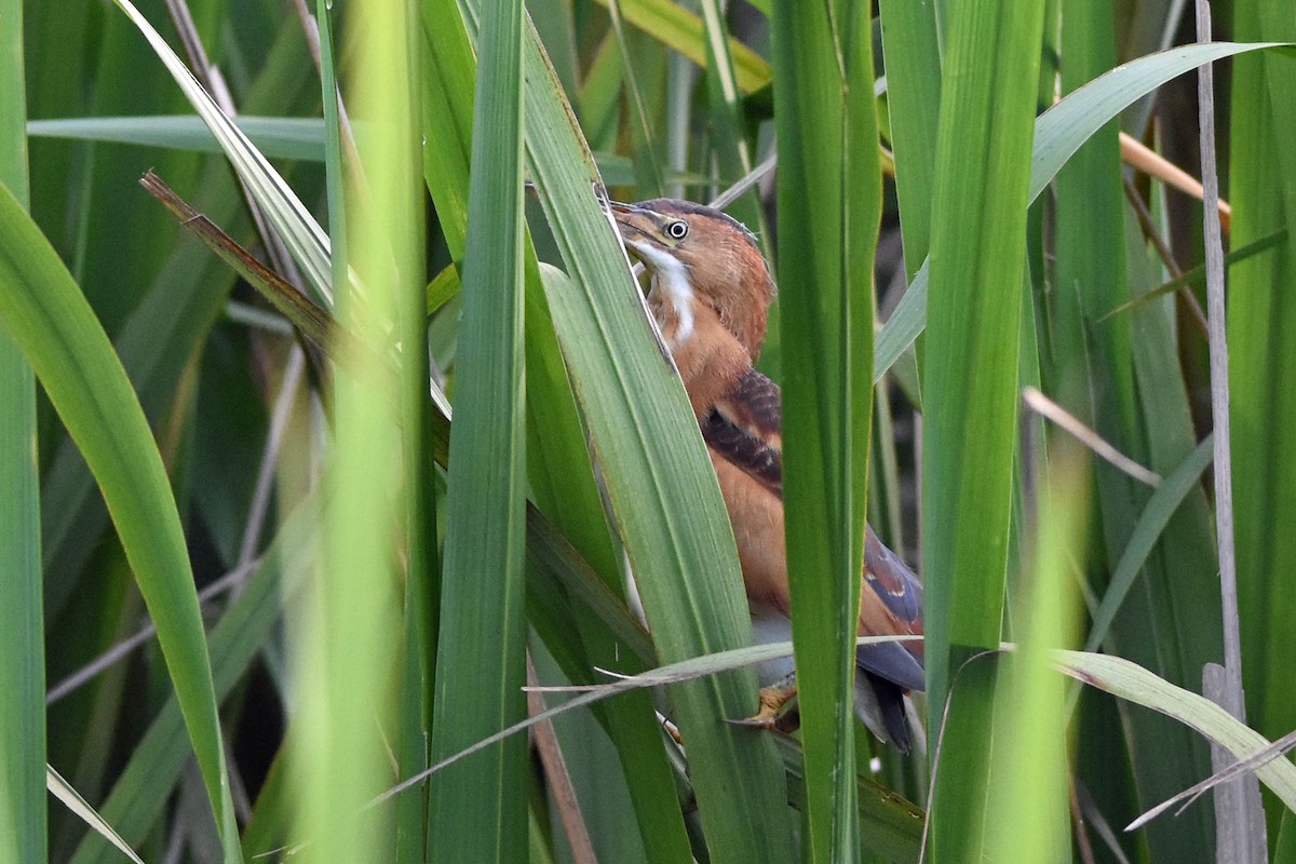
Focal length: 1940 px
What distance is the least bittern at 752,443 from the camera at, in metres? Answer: Roughly 0.702 metres
